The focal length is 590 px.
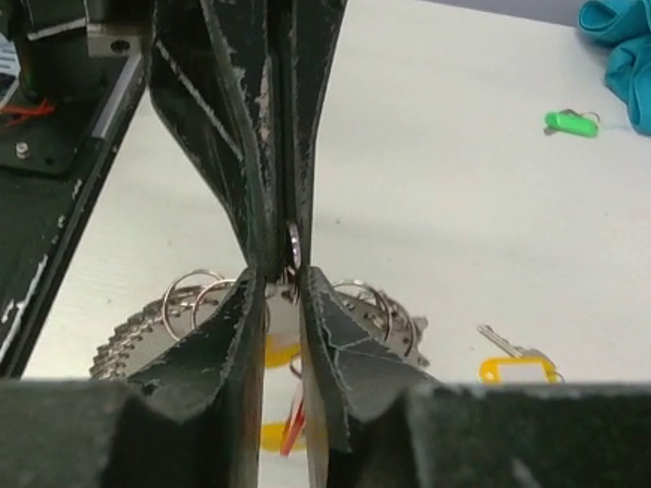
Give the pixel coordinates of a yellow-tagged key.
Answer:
(515, 368)

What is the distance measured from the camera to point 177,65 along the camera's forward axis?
164 mm

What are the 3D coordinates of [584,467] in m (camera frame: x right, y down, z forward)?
(0.014, 0.012, 0.032)

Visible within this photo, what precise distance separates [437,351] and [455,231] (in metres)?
0.10

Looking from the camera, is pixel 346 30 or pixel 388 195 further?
pixel 346 30

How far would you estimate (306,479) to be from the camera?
1.044 feet

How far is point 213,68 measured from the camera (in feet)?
0.51

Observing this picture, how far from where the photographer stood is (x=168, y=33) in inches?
6.27

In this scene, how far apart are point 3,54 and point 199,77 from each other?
42.0cm

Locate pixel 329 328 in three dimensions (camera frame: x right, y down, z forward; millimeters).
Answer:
(1, 14, 102)

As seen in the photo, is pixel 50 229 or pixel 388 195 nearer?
pixel 50 229

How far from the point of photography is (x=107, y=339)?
1.137 feet

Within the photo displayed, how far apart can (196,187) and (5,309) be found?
6.06 inches

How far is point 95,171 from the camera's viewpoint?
0.42 meters

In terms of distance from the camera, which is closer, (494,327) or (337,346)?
(337,346)

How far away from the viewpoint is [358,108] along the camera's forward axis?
51.4 centimetres

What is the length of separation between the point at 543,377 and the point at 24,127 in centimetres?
40.5

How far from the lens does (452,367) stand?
1.230 feet
